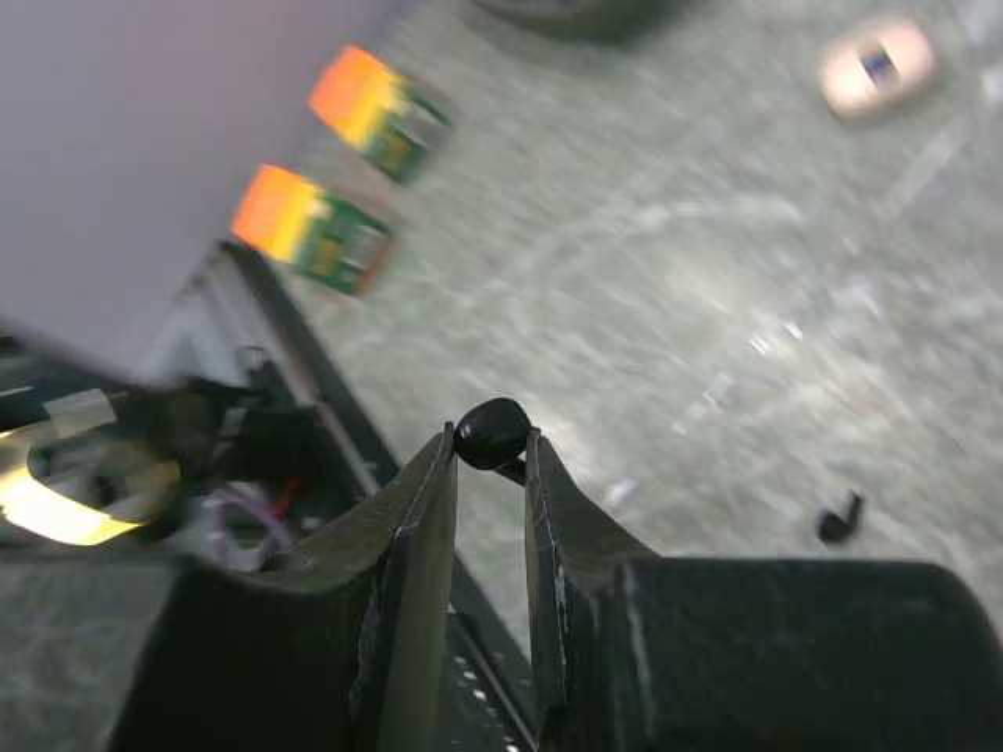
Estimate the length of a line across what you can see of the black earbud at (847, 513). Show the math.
Physical size ~ 3.0 cm
Opposite edges: (821, 540), (864, 497)
Size in pixels = sqrt((864 - 821)**2 + (540 - 497)**2) = 61 px
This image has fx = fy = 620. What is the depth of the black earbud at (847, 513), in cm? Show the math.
Depth = focal length * physical size / size in pixels = 620 * 3.0 / 61 = 30.5 cm
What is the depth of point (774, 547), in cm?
32.4
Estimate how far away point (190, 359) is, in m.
0.689
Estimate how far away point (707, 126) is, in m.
0.405
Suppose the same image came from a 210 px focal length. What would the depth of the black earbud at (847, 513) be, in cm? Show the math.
Depth = focal length * physical size / size in pixels = 210 * 3.0 / 61 = 10.3 cm
